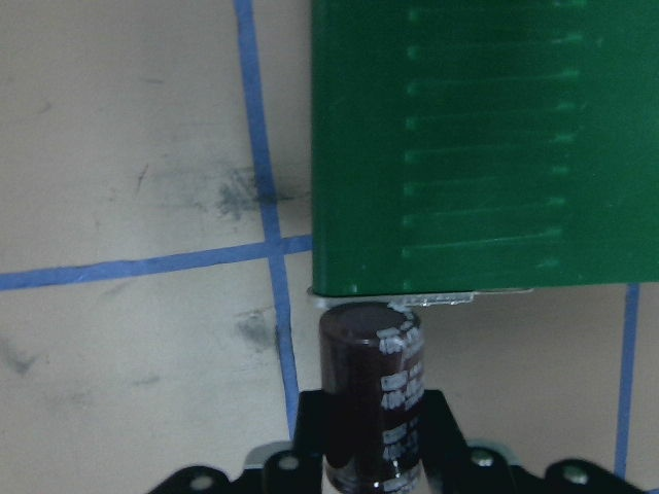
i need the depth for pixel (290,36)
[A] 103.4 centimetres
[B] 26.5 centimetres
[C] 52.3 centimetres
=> [B]
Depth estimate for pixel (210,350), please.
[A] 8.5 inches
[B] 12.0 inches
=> [B]
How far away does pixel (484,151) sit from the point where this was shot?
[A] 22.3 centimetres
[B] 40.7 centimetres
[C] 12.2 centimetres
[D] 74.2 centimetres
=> [A]
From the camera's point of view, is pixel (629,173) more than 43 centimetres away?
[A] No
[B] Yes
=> [A]
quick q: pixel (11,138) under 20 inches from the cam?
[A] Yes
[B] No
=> [A]
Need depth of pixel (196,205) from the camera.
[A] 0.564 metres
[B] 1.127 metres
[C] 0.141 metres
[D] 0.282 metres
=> [D]
